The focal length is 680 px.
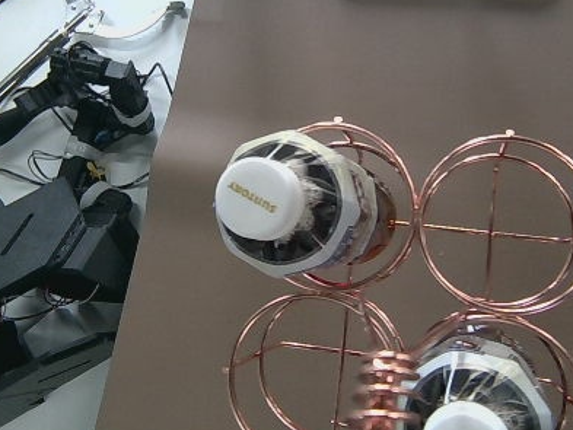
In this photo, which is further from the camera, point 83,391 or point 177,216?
point 83,391

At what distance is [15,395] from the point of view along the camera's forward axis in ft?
2.177

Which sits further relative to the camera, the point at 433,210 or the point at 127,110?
the point at 127,110

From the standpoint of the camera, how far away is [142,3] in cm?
81.2

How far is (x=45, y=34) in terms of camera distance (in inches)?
33.04

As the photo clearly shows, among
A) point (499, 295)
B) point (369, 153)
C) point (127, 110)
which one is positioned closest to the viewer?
point (499, 295)

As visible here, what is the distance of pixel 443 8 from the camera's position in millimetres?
619

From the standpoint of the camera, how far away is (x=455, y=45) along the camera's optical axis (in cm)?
61.2

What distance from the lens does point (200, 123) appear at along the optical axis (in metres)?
0.664

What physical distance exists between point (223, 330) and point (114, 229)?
152 millimetres

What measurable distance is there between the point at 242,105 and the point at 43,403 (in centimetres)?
39.9

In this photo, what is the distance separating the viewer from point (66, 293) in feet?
2.376

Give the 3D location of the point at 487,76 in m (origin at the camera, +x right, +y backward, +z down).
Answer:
(0.181, -0.601, -0.125)

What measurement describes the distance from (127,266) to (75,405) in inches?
7.32

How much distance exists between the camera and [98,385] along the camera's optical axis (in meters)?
0.753

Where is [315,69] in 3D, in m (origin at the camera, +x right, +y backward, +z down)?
(0.028, -0.643, -0.140)

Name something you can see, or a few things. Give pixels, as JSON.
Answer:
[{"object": "caps", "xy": [264, 194]}]

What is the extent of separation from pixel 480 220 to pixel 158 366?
12.63 inches
